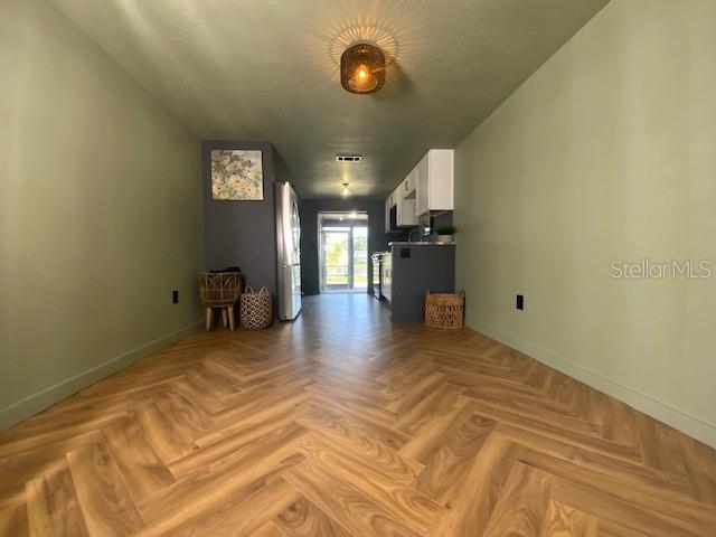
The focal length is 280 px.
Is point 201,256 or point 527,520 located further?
point 201,256

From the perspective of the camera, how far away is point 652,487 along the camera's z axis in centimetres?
84

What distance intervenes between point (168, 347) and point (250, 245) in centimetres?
132

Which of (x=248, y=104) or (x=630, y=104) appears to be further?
(x=248, y=104)

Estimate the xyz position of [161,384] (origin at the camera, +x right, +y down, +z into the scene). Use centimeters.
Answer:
(-113, 67, 159)

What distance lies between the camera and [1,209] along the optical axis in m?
1.18

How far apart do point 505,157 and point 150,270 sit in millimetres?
3041

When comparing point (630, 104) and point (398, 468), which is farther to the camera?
point (630, 104)

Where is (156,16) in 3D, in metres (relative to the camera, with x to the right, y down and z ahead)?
(-1.09, -1.36, 1.48)

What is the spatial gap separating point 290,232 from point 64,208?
6.33ft

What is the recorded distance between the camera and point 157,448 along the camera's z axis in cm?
103

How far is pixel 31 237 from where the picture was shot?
1296 mm

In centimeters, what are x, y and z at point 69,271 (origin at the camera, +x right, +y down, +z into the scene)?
(-156, 2, 149)

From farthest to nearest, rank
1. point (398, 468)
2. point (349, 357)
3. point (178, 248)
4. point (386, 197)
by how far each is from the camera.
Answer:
point (386, 197) > point (178, 248) > point (349, 357) > point (398, 468)

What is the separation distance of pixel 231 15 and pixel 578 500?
2.51 metres

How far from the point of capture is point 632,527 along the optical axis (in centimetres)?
71

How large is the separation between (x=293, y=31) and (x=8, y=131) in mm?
1444

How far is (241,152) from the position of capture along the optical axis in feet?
10.2

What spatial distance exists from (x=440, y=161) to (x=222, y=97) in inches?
94.1

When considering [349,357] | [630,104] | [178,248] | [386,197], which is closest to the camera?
[630,104]

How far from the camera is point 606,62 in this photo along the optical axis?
1.44 metres

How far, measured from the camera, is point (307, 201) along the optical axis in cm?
625

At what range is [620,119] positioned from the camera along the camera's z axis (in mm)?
1373
